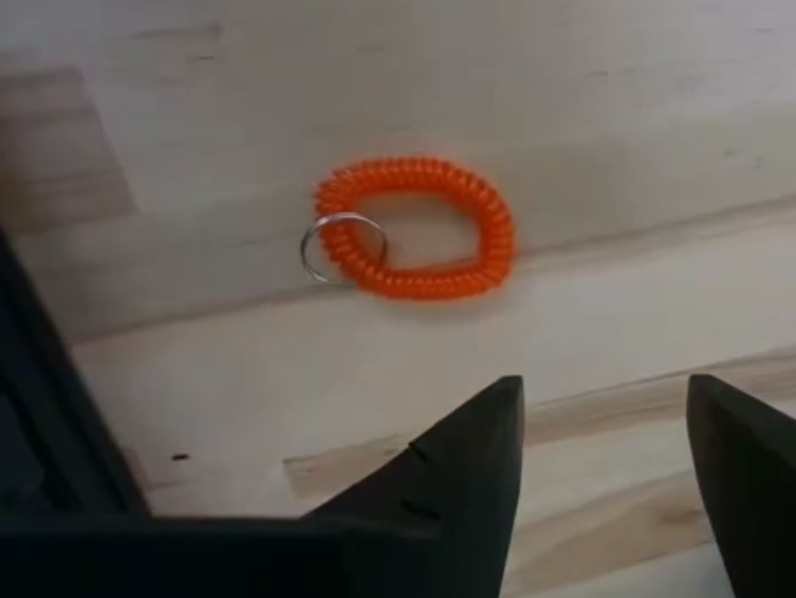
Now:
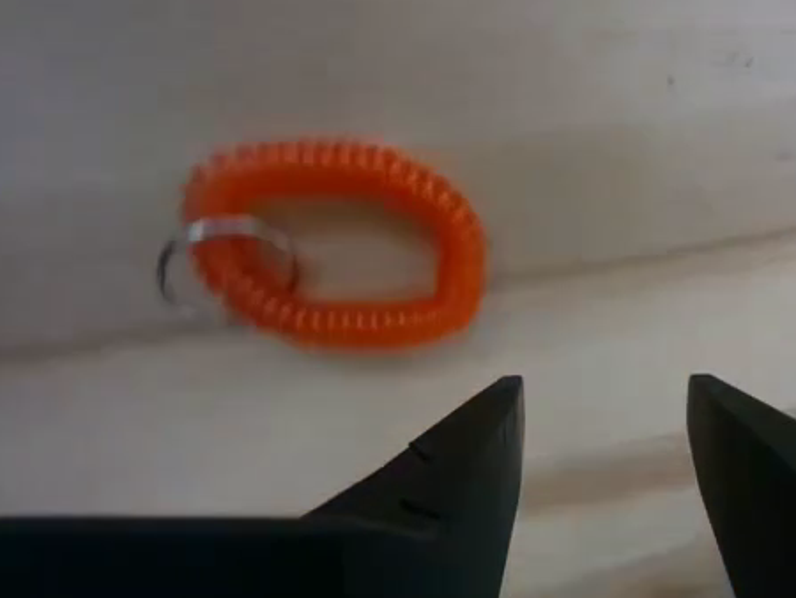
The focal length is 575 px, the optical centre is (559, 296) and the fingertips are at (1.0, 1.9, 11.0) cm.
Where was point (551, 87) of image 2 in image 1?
[555, 111]
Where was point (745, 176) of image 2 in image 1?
[704, 168]
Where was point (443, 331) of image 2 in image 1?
[486, 288]
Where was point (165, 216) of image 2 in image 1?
[303, 213]
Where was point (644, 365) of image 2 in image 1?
[642, 317]
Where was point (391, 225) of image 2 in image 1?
[448, 214]
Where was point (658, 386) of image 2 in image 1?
[655, 335]
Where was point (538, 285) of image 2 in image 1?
[554, 254]
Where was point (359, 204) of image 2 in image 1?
[427, 200]
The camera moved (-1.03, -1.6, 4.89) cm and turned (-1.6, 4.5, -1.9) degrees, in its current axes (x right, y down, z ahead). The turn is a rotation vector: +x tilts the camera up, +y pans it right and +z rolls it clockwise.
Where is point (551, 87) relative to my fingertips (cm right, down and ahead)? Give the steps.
In image 1: (555, 111)
Lens distortion: small
Corrected for the turn = (555, 111) rotated by (1.6, -4.5, 1.9) degrees = (516, 92)
Parallax in x = 516 - 551 = -35 px
Pixels from centre = 516 - 559 = -43 px
Depth = (focal length * move right - pixels from centre * move ahead) / parallax = (575 * (-1.03) - (-43) * 4.89) / (-35) = (-592.25 - (-210.27)) / (-35) = -381.98 / (-35) = 10.9 cm
Right of the camera = (x - centre x) * depth / focal length = (551 - 559) * 10.9 / 575 = -0.2 cm
Down from the camera = (y - centre y) * depth / focal length = (87 - 296) * 10.9 / 575 = -4.0 cm
Offset = (right, down, depth) - fingertips = (-0.2, -4.0, 10.9) - (1.0, 1.9, 11.0) = (-1.2, -5.9, -0.1) cm
Between the fingers? no
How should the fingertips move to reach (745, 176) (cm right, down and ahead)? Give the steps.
In image 1: (704, 168)
Lens distortion: small
Corrected for the turn = (704, 168) rotated by (1.6, -4.5, 1.9) degrees = (662, 157)
Parallax in x = 662 - 745 = -83 px
Pixels from centre = 662 - 559 = 103 px
Depth = (focal length * move right - pixels from centre * move ahead) / parallax = (575 * (-1.03) - 103 * 4.89) / (-83) = (-592.25 - 503.67) / (-83) = -1095.92 / (-83) = 13.2 cm
Right of the camera = (x - centre x) * depth / focal length = (745 - 559) * 13.2 / 575 = 4.3 cm
Down from the camera = (y - centre y) * depth / focal length = (176 - 296) * 13.2 / 575 = -2.8 cm
Offset = (right, down, depth) - fingertips = (4.3, -2.8, 13.2) - (1.0, 1.9, 11.0) = (3.3, -4.7, 2.2) cm
Between the fingers? no
